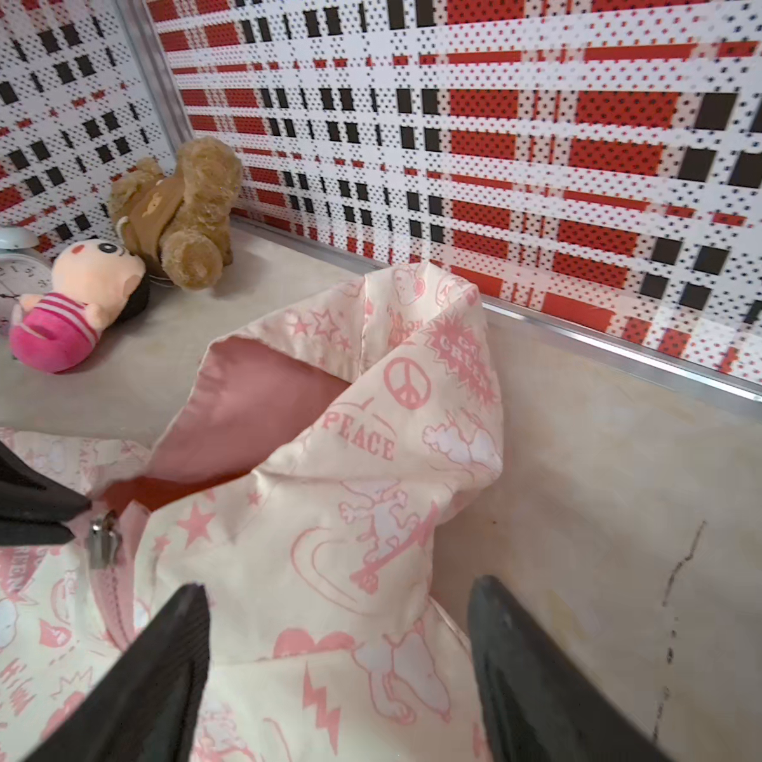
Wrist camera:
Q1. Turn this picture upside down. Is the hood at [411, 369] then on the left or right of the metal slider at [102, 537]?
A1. left

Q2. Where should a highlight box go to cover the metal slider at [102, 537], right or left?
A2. left

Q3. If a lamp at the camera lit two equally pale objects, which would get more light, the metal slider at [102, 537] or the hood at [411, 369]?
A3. the metal slider

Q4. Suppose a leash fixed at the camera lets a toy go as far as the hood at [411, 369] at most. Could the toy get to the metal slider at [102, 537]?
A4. yes

